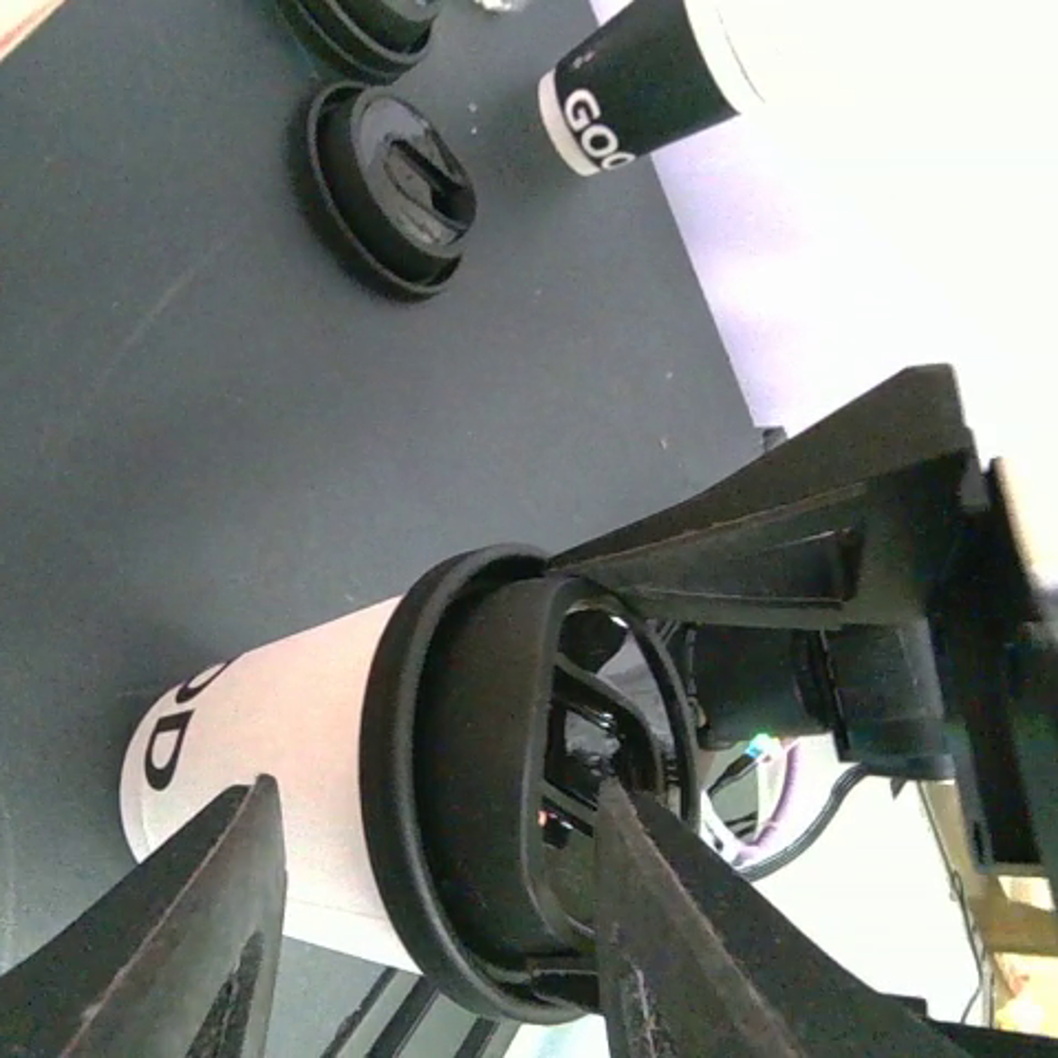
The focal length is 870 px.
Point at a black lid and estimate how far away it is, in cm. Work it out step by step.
Pixel: (395, 188)
Opposite edges: (310, 110), (459, 260)
Span in the image = sqrt((459 - 310)**2 + (260 - 110)**2) = 211 px
Physical span ~ 7.8 cm
Depth = focal length * physical span / span in the image = 870 * 7.8 / 211 = 32.2 cm
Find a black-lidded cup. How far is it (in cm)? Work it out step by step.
Pixel: (655, 78)
Opposite edges: (543, 121), (728, 39)
Span in the image = sqrt((728 - 543)**2 + (121 - 39)**2) = 202 px
Physical span ~ 10.4 cm
Depth = focal length * physical span / span in the image = 870 * 10.4 / 202 = 44.8 cm
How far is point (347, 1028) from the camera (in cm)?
24.8
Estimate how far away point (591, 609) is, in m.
0.17
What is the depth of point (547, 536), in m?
0.39
